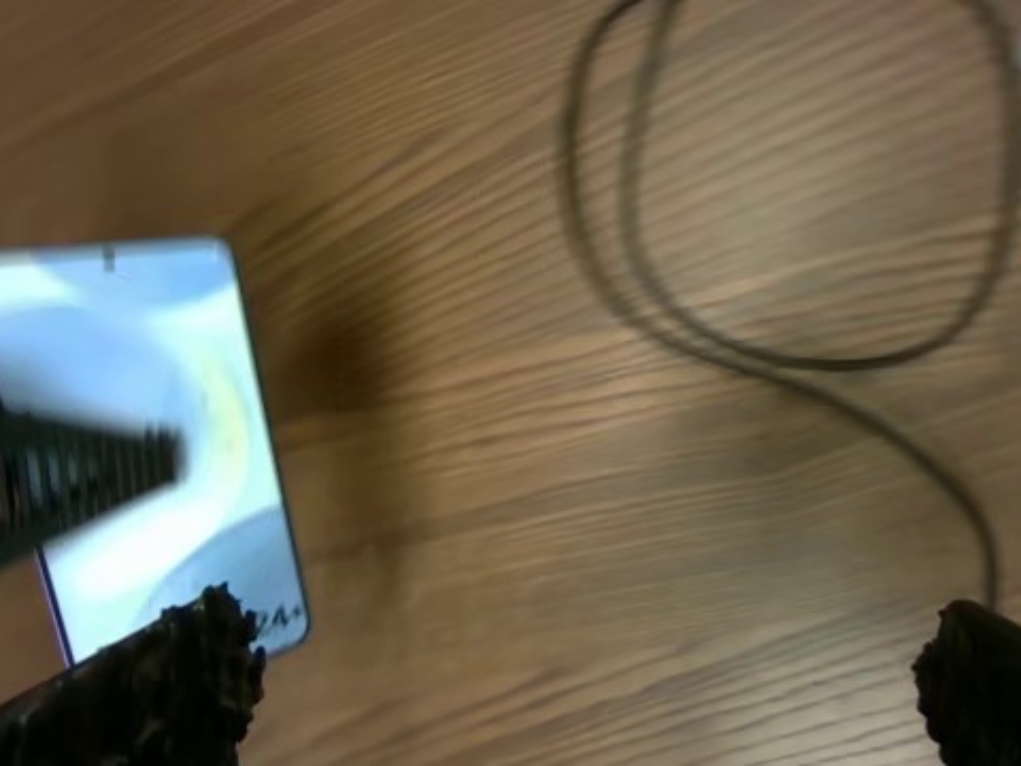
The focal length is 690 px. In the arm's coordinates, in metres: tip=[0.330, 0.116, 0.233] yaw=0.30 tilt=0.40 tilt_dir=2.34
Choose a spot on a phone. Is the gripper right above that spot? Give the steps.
Phone: at (109, 326)
Where the gripper would land: (699, 416)
Error right in the picture ≈ -0.184 m
Error up in the picture ≈ 0.042 m
Picture right, in the arm's axes = (cos(yaw), sin(yaw)) = (cos(0.30), sin(0.30)) = (0.955, 0.296)
Picture up, in the arm's axes = (-sin(yaw), cos(yaw)) = (-0.296, 0.955)
Move = error right · picture right + error up · picture up = -0.184 · (0.955, 0.296) + 0.042 · (-0.296, 0.955) = (-0.188, -0.014) m
Target = tip + move = (0.330, 0.116) + (-0.188, -0.014) = (0.142, 0.102) m
Distance to move = √((-0.188)² + (-0.014)²) = 0.189 m
Lined up (within 0.02 m)? 0.189 ≥ 0.02, so no
